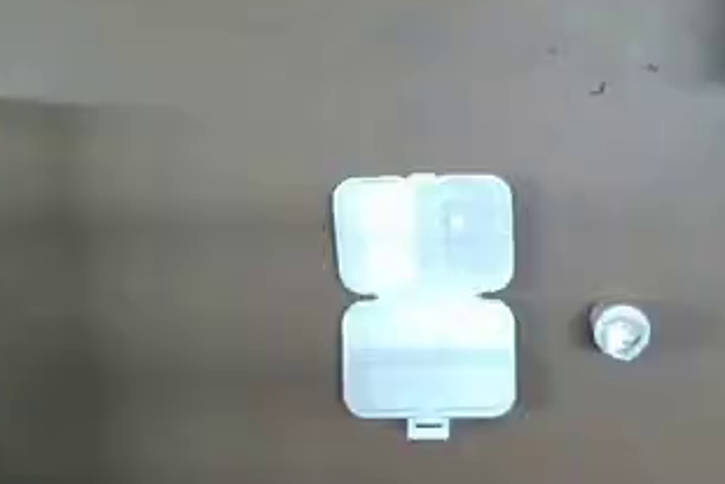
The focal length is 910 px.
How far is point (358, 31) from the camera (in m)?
0.56
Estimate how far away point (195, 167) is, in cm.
58.0
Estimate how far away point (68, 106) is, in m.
0.57
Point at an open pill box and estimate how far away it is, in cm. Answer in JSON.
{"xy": [422, 300], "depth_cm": 57.7}
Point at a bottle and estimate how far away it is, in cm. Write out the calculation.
Location: (618, 333)
Edges: (588, 332), (651, 332)
Size in pixels = 651 - 588 = 63 px
Real size: about 3.8 cm
Distance = focal length * real size / size in pixels = 910 * 3.8 / 63 = 54.9 cm
